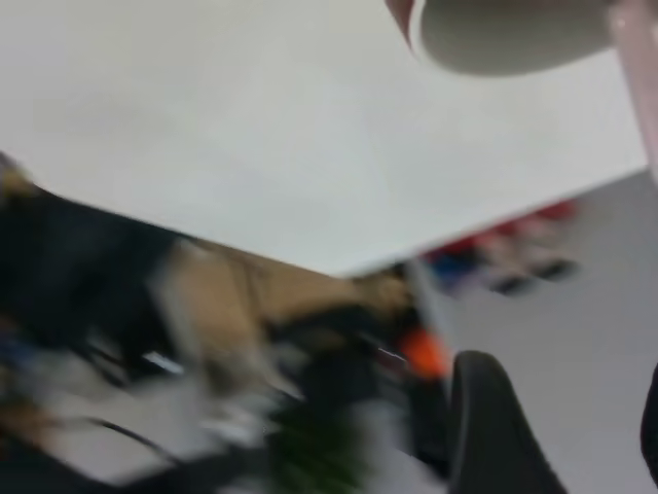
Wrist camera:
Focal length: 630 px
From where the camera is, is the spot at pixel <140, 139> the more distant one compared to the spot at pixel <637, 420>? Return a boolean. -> False
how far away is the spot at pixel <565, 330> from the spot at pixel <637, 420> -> Somewhere around 247 mm.
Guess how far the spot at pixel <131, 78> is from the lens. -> Roughly 300 mm from the viewpoint.
